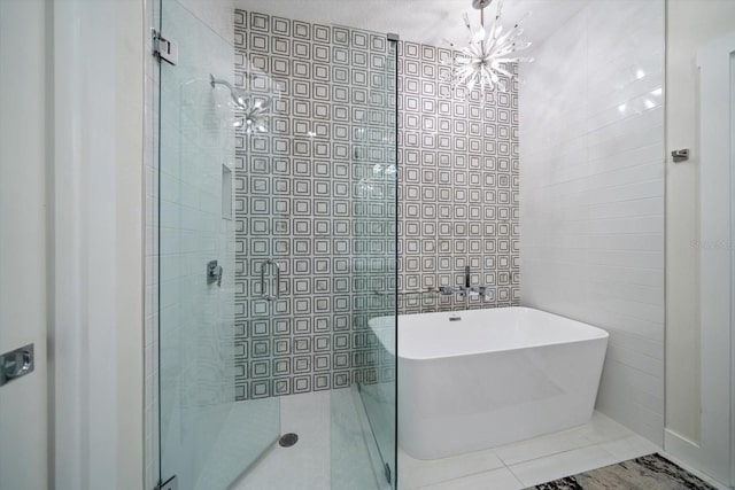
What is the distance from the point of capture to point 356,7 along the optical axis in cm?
186

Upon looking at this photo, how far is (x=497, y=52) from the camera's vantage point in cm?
164

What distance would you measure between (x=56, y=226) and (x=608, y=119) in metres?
2.69

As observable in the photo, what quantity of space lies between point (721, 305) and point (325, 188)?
221 centimetres

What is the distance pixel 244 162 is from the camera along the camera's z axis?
164 centimetres

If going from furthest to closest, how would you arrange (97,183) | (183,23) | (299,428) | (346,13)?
(346,13) > (299,428) > (183,23) > (97,183)

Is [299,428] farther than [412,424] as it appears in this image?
Yes

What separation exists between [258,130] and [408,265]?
145 cm

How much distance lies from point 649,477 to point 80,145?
2.55 m

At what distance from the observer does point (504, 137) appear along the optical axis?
2400mm

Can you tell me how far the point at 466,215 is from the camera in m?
2.30

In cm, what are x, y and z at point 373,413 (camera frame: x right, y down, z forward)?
(3, 89, 141)

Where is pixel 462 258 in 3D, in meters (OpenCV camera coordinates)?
(0.82, 0.12, 2.29)

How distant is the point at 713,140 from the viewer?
4.09 feet

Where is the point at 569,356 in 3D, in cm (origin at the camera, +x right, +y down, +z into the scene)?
(116, 64, 152)

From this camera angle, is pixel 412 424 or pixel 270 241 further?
pixel 270 241

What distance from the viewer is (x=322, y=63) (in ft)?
6.63

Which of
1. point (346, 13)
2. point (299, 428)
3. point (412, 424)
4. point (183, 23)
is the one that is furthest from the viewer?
point (346, 13)

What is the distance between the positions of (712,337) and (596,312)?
0.56 m

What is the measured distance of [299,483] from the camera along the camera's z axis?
124cm

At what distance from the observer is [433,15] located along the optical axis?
1.90 m

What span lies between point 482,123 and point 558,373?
6.51 ft

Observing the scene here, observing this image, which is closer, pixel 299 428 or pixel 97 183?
pixel 97 183
